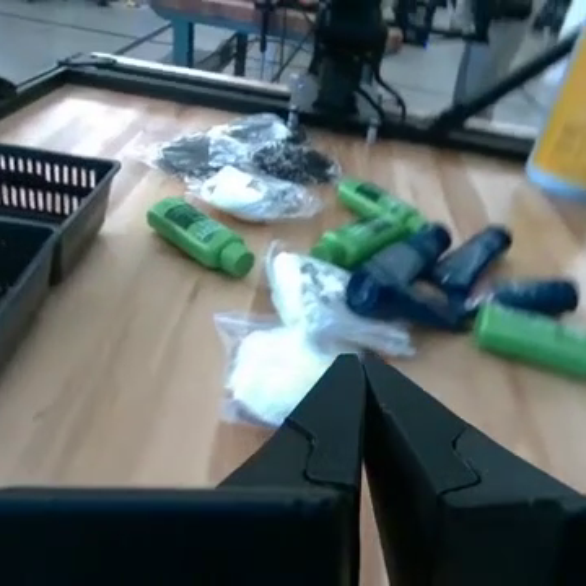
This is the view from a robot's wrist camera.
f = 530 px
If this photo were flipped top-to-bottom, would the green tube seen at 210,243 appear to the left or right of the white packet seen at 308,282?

left

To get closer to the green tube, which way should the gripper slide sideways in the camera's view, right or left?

left

